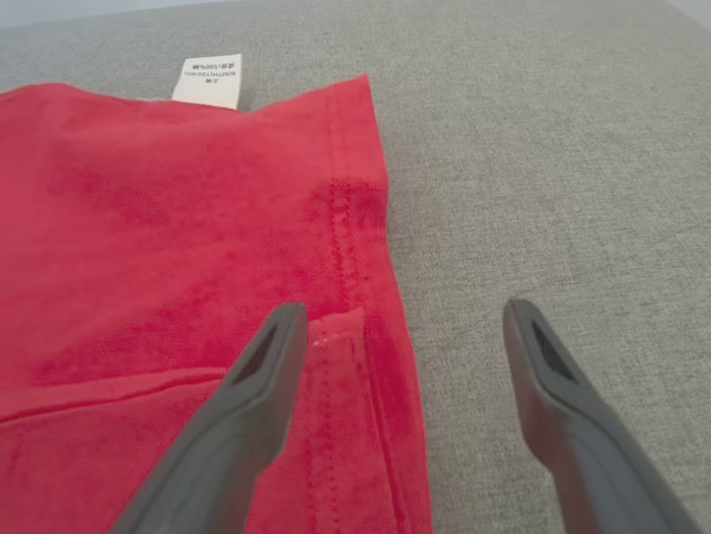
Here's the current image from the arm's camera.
Now find how far the point at (394, 506) is from the point at (693, 259). I need it in mm.

About 129 mm

For this image, determine the depth of the point at (224, 446). I need it in mm.

About 75 mm

I need the depth offset of the point at (693, 259) relative to the point at (286, 350), please. I need it in mm.

About 61 mm

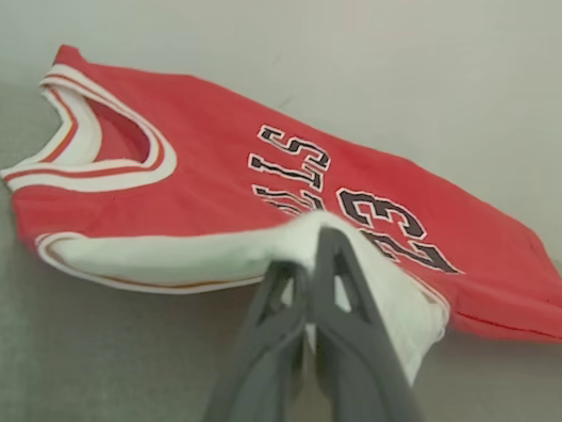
Now find how far the point at (375, 131) is from the point at (505, 368). I need it in mm.

About 303 mm

For this image, determine the depth of the point at (375, 131). I need it in mm.

About 564 mm

